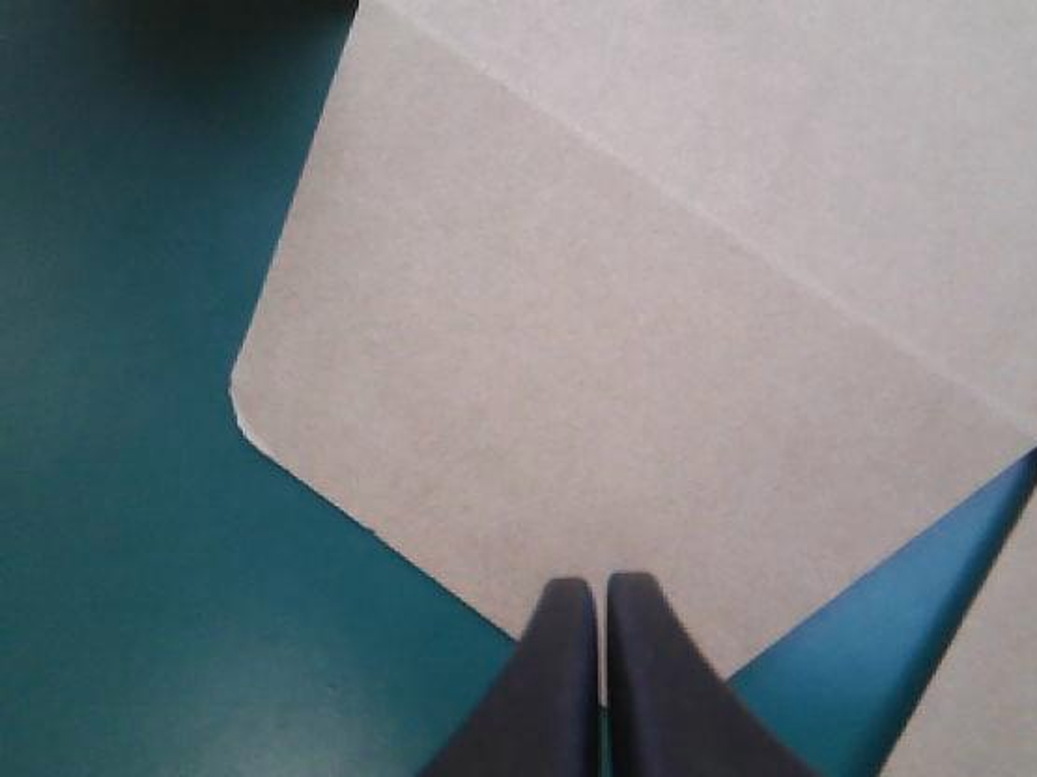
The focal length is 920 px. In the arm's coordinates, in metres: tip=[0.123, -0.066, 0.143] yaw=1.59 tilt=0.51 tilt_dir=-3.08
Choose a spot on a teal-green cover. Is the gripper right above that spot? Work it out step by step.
Teal-green cover: at (131, 652)
Where the gripper would land: (608, 607)
Offset right in the picture ≈ -0.096 m
Offset up in the picture ≈ -0.006 m
Picture right, in the arm's axes = (cos(yaw), sin(yaw)) = (cos(1.59), sin(1.59)) = (-0.019, 1.000)
Picture up, in the arm's axes = (-sin(yaw), cos(yaw)) = (-1.000, -0.019)
Move = offset right · picture right + offset up · picture up = -0.096 · (-0.019, 1.000) + (-0.006) · (-1.000, -0.019) = (0.008, -0.096) m
Target = tip + move = (0.123, -0.066) + (0.008, -0.096) = (0.131, -0.162) m
Distance to move = √(0.008² + (-0.096)²) = 0.096 m
Lined up (within 0.02 m)? 0.096 ≥ 0.02, so no
